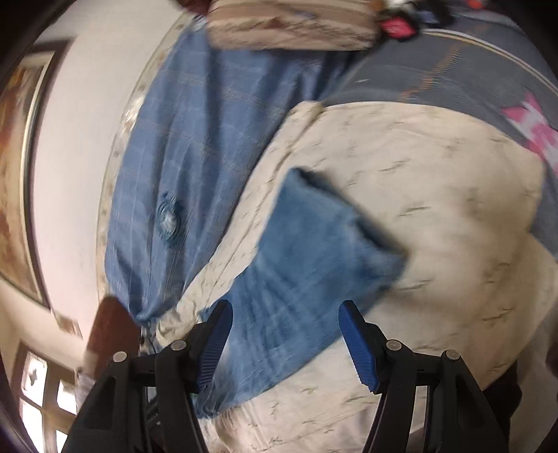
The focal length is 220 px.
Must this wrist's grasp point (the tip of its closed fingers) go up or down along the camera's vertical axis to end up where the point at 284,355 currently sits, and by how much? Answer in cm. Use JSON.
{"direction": "down", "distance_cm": 7.4}

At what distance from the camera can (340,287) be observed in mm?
172

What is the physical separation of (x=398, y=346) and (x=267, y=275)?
0.194 metres

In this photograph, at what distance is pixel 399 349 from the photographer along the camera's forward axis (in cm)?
7.0

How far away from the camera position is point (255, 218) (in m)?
0.406

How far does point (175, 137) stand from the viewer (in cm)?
47.0

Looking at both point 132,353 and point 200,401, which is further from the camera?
point 132,353

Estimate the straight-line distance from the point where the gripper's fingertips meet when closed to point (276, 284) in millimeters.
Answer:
112

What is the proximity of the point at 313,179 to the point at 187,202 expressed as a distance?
44.4 centimetres

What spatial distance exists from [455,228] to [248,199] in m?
0.402

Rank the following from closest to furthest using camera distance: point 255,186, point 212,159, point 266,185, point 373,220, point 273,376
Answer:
point 373,220 < point 273,376 < point 266,185 < point 255,186 < point 212,159

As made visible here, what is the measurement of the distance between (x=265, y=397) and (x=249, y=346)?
72 mm

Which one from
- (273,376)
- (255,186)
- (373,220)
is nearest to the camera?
(373,220)

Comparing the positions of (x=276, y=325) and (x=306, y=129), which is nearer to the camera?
(x=276, y=325)

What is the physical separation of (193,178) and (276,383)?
50.5 cm

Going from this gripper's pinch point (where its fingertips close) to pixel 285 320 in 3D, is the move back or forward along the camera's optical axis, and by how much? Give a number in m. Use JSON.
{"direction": "forward", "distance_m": 0.086}

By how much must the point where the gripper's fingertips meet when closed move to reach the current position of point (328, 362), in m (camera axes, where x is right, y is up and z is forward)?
(0.039, -0.066, 0.037)

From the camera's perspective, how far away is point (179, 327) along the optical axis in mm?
609

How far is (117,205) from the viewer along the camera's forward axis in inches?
22.30

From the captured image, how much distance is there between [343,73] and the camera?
14.21 inches

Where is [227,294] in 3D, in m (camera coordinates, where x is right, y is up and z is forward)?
(-0.096, -0.086, 0.359)

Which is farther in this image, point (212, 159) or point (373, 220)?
point (212, 159)

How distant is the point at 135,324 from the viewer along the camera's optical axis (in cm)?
101.0

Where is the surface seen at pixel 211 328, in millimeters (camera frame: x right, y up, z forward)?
(-33, -38, 90)

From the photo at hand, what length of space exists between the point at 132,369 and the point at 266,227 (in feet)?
0.716

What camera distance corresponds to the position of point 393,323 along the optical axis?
0.444 feet

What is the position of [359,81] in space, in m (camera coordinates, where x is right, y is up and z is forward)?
(0.120, 0.258, 0.246)
